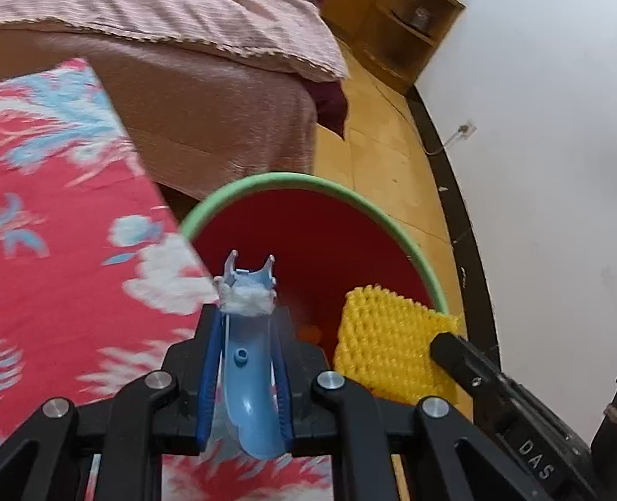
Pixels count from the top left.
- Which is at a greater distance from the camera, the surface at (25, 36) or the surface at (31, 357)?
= surface at (25, 36)
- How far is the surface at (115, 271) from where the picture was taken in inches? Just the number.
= 6.6
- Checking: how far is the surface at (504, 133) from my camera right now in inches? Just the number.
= 47.8
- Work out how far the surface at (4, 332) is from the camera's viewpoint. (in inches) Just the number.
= 4.6
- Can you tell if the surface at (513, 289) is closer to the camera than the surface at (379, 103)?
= yes
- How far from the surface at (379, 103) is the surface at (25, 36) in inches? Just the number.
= 72.1
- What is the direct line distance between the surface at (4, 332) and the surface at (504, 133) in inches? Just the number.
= 61.8
